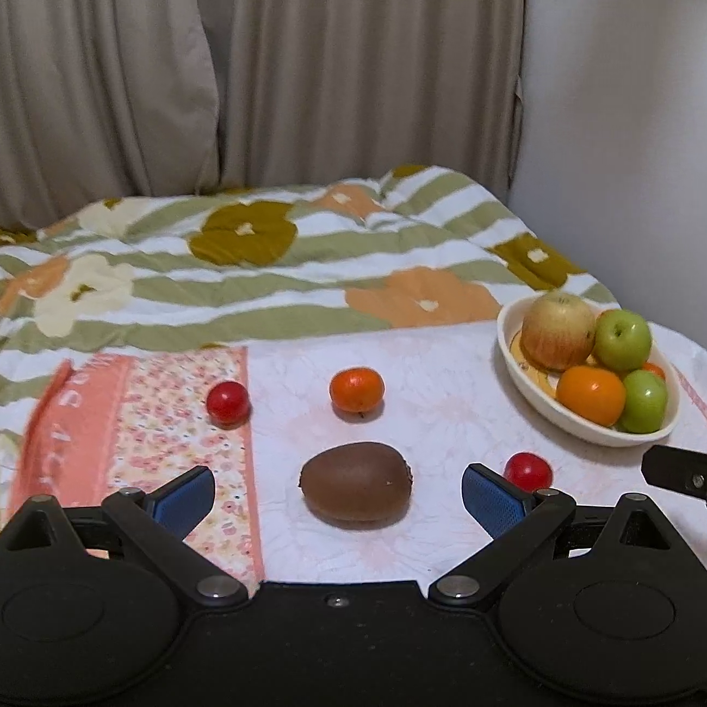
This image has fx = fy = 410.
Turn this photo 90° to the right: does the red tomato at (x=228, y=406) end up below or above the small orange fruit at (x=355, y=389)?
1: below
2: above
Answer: 2
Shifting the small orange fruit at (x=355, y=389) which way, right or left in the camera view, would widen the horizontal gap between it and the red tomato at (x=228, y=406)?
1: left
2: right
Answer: 2
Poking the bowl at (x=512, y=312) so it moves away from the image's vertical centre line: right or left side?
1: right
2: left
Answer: 2
